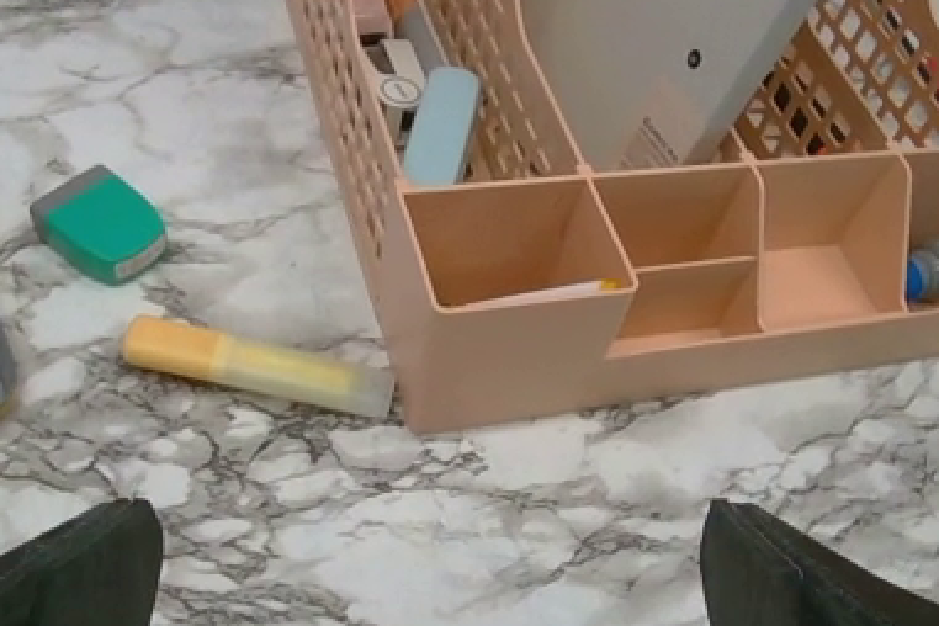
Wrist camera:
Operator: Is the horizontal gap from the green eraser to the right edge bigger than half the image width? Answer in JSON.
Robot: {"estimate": "yes"}
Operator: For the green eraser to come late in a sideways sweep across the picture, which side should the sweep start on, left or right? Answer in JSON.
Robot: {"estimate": "right"}
